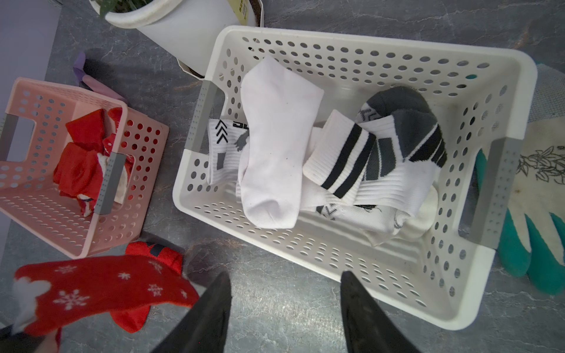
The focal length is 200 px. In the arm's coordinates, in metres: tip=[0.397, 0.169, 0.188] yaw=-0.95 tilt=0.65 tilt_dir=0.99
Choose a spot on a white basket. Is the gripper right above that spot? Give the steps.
White basket: at (501, 76)
Spot straight below the gripper: (319, 232)
Gap right in the picture ≈ 0.160 m
Gap up in the picture ≈ 0.134 m
Picture right, in the arm's axes = (cos(yaw), sin(yaw)) = (cos(-0.95), sin(-0.95)) = (0.582, -0.813)
Picture up, in the arm's axes = (-sin(yaw), cos(yaw)) = (0.813, 0.582)
Move = gap right × picture right + gap up × picture up = 0.160 × (0.582, -0.813) + 0.134 × (0.813, 0.582) = (0.202, -0.052) m
Goal = tip + move = (0.397, 0.169) + (0.202, -0.052) = (0.599, 0.117) m
Length of the move = √(0.202² + (-0.052)²) = 0.209 m
Lined up (within 0.02 m)? 0.209 ≥ 0.02, so no
